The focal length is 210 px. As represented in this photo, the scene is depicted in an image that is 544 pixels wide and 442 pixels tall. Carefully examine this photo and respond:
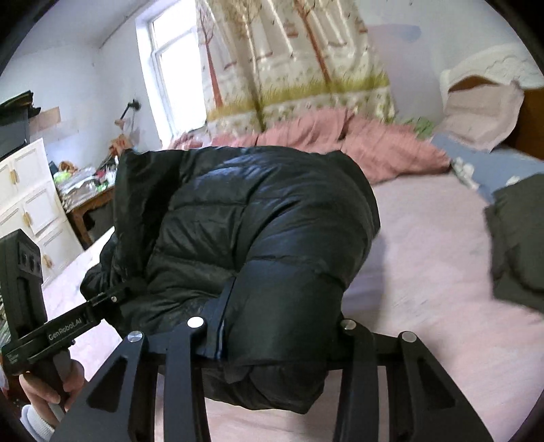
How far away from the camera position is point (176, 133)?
1.65 m

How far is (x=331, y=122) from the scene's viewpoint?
0.69m

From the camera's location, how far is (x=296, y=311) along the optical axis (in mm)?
69

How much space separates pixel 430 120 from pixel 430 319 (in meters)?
1.40

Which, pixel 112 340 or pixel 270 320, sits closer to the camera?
pixel 270 320

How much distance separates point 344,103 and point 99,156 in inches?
86.20

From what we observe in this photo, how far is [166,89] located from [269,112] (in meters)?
1.14

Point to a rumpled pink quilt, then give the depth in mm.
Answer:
(340,143), 660 mm

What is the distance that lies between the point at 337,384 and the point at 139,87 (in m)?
2.23

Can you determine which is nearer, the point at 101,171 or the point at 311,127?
the point at 311,127

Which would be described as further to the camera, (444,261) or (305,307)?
(444,261)

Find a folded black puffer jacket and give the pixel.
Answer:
(255, 221)

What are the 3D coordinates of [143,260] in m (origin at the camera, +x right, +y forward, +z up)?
(-0.118, 0.170, -0.028)

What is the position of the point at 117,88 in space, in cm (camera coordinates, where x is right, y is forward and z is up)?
(-150.8, 127.8, 140.7)

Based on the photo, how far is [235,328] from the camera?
7.3 cm

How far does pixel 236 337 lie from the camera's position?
0.07 meters

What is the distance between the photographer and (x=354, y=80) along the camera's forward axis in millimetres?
891

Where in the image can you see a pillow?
(482, 112)

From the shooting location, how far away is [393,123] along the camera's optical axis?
1007 millimetres

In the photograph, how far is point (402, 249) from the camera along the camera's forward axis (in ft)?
0.98
